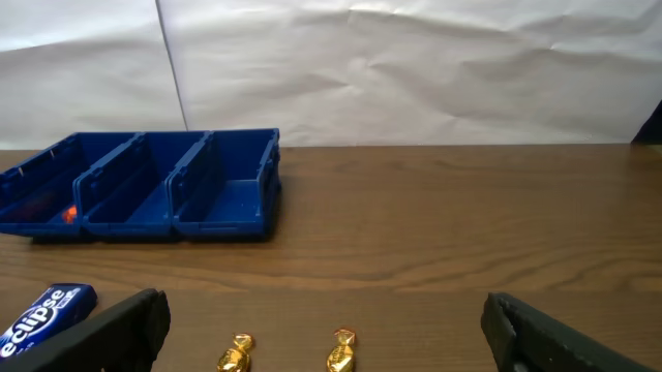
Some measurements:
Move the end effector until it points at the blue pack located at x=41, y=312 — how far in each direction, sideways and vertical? Needs 0.239 m left and 0.147 m down to point at the blue pack located at x=41, y=312.
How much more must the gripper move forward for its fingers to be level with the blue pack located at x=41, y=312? About 0.118 m along the axis.
